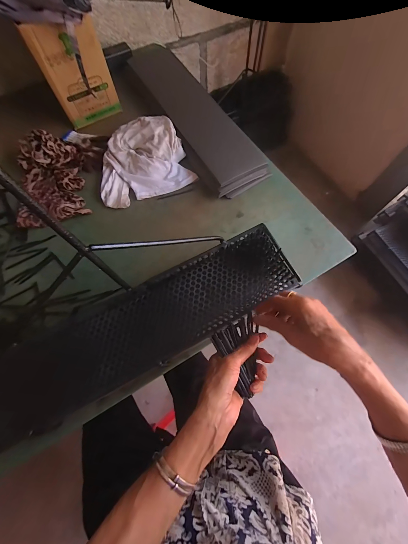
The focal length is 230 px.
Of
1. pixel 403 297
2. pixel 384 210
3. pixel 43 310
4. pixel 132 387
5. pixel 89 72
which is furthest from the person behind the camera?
pixel 384 210

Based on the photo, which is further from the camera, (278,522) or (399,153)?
(399,153)

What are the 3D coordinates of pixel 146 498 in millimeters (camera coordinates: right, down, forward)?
(-66, 259, 265)

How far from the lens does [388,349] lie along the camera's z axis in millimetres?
1124

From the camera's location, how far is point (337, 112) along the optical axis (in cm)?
120.3

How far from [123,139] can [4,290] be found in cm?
47.9

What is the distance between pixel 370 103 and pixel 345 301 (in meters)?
0.930

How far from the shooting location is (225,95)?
3.564 ft

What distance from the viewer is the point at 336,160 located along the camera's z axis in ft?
4.295

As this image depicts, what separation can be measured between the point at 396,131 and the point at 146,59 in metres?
1.041

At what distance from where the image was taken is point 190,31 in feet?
3.047

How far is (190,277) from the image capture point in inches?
17.57

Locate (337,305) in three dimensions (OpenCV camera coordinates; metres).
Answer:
(0.699, 0.176, 1.216)

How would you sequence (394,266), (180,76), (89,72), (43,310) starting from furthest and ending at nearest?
(394,266), (180,76), (89,72), (43,310)

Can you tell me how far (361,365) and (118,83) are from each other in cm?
95.4

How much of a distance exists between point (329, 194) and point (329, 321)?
53.25 inches

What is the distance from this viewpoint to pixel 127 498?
0.272 m

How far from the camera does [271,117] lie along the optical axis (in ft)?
3.784

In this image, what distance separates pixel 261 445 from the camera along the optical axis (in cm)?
42.6

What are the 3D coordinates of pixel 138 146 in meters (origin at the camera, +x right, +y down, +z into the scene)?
(-0.179, -0.346, 0.635)

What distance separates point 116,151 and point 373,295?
127.7 cm

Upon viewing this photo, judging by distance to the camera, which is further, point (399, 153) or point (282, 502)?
point (399, 153)

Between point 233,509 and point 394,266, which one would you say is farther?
point 394,266
